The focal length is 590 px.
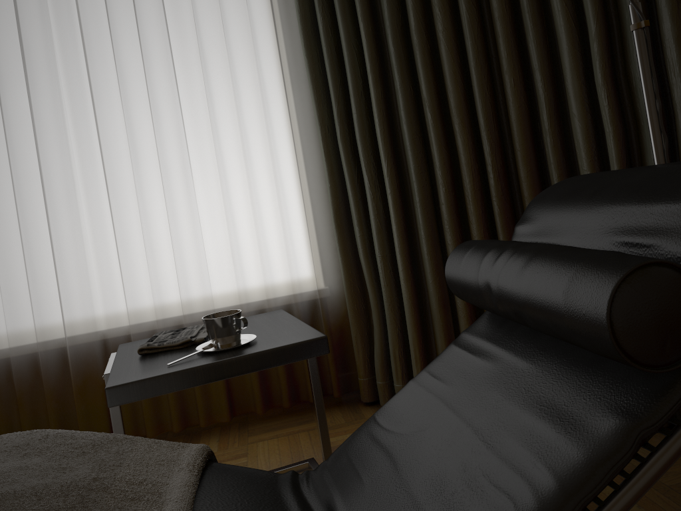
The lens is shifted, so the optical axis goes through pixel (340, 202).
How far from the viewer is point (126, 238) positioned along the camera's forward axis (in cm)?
231

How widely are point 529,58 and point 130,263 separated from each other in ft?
5.46

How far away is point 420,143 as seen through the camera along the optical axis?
209 cm

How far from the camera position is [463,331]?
47.0 inches

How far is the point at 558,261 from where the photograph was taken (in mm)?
800

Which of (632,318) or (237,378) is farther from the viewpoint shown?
(237,378)

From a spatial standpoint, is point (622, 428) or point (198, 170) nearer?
point (622, 428)

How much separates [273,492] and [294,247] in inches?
56.0

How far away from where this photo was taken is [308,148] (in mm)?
2437

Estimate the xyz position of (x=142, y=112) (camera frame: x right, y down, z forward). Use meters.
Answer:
(-0.79, -0.36, 2.36)

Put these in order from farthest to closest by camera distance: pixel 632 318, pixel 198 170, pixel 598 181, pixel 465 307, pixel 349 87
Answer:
pixel 198 170 → pixel 349 87 → pixel 465 307 → pixel 598 181 → pixel 632 318

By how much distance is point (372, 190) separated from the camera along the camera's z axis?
2.20 m

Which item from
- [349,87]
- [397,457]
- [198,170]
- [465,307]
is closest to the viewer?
[397,457]

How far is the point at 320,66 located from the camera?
2342mm

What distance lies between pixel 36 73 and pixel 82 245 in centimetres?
69

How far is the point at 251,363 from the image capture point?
4.38 feet

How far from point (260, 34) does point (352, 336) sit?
129 centimetres

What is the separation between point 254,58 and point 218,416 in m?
1.46

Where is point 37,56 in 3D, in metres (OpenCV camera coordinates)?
(-1.18, -0.57, 2.28)

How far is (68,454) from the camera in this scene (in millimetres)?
970

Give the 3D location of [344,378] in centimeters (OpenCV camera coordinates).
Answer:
(2, 73, 243)

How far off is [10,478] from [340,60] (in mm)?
1778

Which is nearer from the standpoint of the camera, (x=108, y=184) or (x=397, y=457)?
(x=397, y=457)
